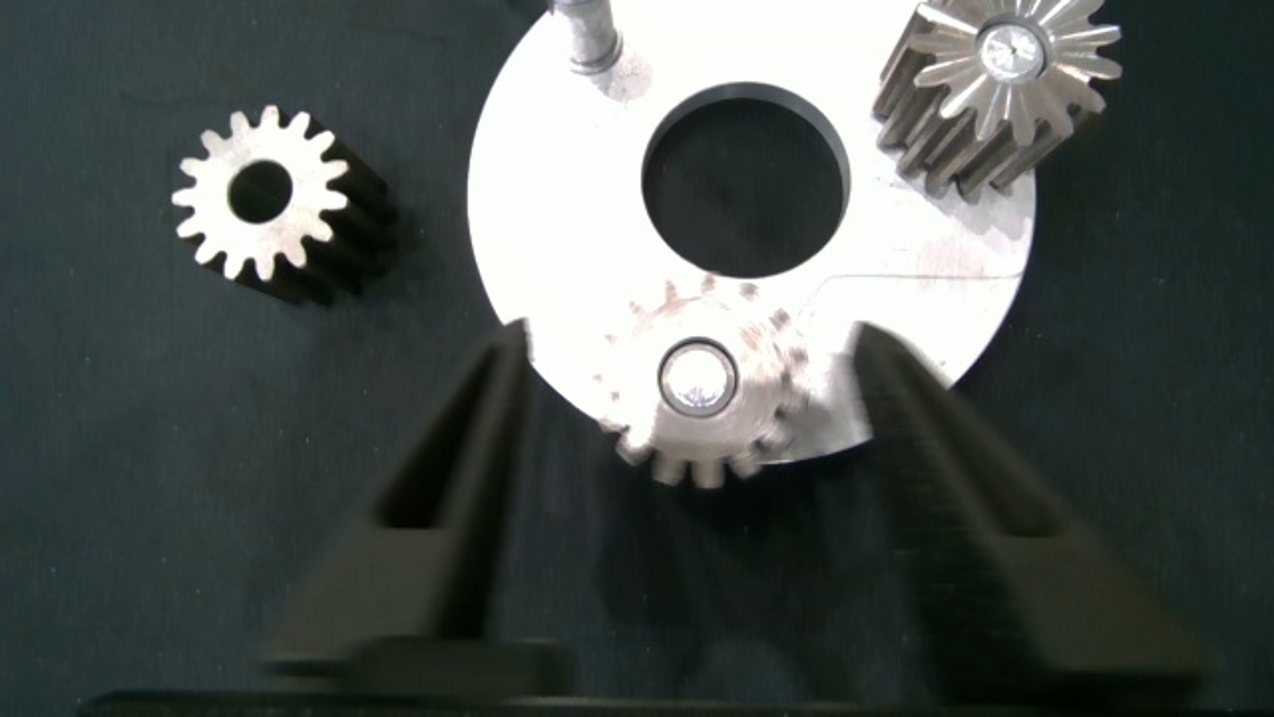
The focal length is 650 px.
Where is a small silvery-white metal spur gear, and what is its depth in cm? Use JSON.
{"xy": [701, 379], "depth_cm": 12.0}
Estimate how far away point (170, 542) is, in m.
0.16
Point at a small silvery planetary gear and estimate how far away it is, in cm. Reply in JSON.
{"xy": [285, 200], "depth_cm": 15.9}
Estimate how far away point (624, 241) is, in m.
0.16
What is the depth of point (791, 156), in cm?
16.7
